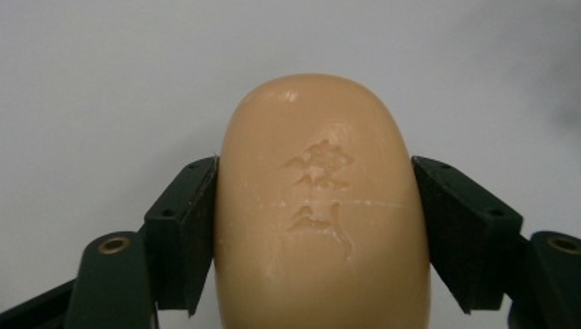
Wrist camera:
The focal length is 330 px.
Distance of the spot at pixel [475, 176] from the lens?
7.2 inches
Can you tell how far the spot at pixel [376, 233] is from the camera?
2.9 inches
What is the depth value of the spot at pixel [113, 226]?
6.5 inches
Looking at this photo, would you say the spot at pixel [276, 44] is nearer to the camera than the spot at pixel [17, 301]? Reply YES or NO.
NO
